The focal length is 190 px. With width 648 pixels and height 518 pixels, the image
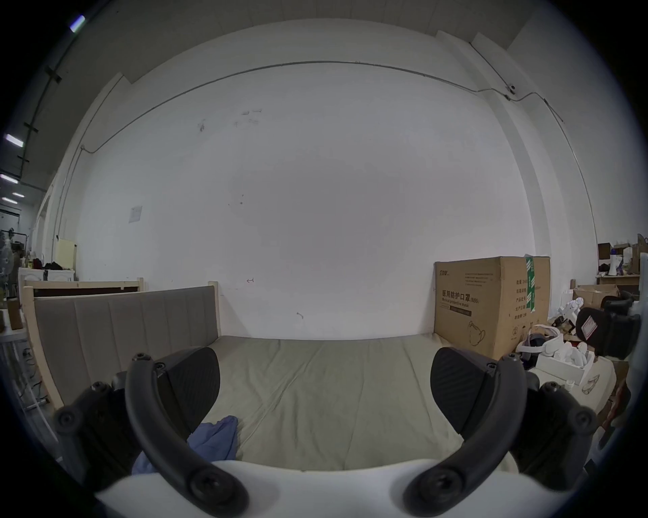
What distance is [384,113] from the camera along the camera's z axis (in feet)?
4.233

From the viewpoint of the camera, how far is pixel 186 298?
853 mm

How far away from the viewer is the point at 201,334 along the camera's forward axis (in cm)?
93.8

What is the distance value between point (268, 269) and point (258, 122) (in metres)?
1.252

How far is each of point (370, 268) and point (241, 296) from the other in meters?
0.882

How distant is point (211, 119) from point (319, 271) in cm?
179.7

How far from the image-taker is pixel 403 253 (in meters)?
1.211

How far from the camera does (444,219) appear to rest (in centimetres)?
121.7

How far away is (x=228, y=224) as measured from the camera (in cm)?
124.3

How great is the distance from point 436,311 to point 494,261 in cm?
63.5

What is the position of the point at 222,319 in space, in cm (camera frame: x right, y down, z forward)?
(-71.9, 42.7, 119.9)

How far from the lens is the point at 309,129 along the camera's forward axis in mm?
1285

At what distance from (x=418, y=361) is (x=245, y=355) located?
2.876 ft

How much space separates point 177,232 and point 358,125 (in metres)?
1.693

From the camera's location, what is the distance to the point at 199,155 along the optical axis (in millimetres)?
1297

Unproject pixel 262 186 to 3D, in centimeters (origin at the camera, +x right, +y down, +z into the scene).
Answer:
(-44.0, -52.3, 125.6)

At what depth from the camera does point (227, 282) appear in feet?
3.991

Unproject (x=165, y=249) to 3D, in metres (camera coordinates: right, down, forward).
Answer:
(-1.321, -0.090, 1.245)
